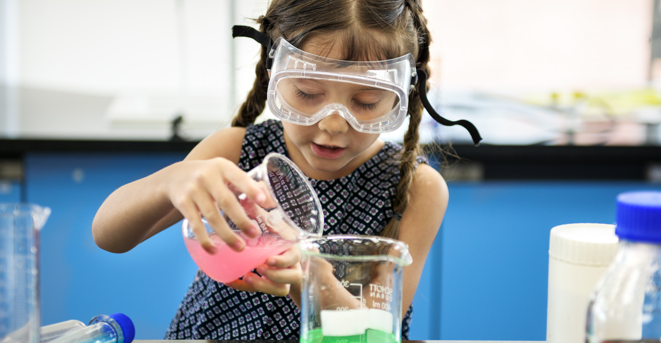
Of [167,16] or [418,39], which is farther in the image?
[167,16]

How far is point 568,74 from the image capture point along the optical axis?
2.52 metres

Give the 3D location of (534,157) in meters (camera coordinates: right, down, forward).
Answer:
(0.72, -0.05, 2.10)

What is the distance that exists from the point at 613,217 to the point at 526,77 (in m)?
0.72

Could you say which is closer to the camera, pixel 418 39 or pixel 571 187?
pixel 418 39

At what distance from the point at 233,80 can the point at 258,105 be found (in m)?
1.09

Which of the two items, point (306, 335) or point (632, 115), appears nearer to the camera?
point (306, 335)

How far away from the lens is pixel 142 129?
2216 mm

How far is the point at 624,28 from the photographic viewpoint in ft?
8.34

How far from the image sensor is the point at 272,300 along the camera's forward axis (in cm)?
124

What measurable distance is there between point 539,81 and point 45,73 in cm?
205

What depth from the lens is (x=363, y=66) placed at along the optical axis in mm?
1015

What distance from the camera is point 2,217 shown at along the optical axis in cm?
48

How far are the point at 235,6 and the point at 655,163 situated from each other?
1734 mm

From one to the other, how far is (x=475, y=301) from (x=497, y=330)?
0.45 ft

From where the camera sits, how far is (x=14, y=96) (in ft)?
7.88

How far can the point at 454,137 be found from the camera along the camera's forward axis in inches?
84.3

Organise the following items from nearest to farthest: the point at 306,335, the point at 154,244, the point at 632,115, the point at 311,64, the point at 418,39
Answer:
the point at 306,335
the point at 311,64
the point at 418,39
the point at 154,244
the point at 632,115

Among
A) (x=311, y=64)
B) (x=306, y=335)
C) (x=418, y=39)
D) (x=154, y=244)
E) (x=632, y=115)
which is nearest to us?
(x=306, y=335)

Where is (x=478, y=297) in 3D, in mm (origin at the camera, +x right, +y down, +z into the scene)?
(525, 446, 2110)

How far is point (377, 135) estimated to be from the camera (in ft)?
3.91

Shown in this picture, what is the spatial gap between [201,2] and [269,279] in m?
1.95

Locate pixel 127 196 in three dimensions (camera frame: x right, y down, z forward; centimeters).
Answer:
(-34, 4, 99)
